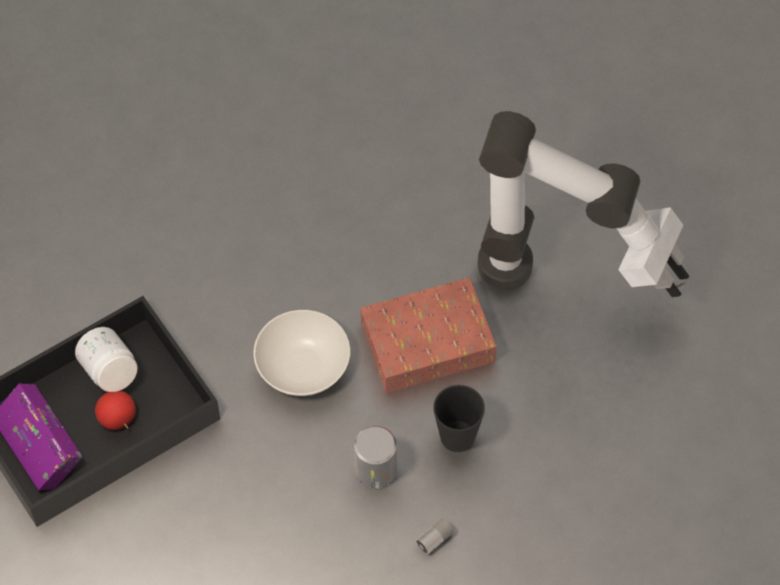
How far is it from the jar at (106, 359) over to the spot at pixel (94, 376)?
approximately 0.04 m
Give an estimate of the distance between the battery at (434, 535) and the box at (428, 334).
approximately 0.38 m
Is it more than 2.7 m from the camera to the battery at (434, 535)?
yes
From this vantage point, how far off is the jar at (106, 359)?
approximately 3.81 m
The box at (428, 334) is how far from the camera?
approximately 3.91 m
